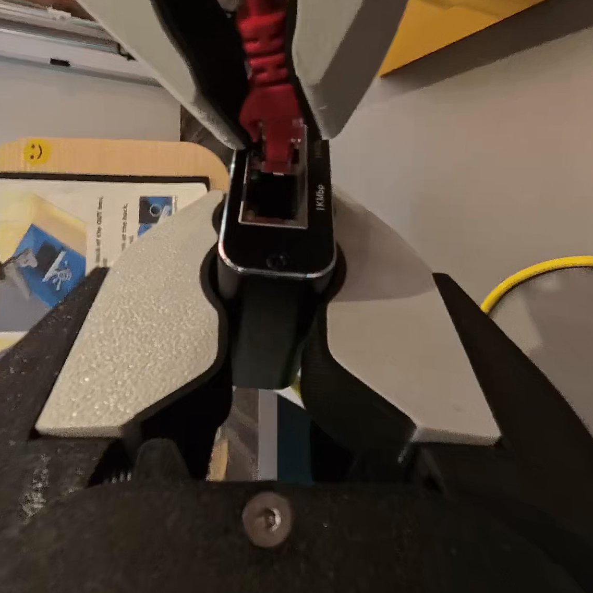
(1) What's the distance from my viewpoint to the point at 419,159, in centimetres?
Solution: 34.4 centimetres
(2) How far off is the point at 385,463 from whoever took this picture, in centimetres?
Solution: 6.4 centimetres
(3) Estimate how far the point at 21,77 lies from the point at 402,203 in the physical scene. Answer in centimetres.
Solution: 426.4 centimetres
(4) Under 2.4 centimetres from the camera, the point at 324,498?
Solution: no
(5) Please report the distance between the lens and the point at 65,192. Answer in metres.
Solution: 0.372 metres
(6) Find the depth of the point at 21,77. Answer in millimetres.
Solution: 3283 millimetres
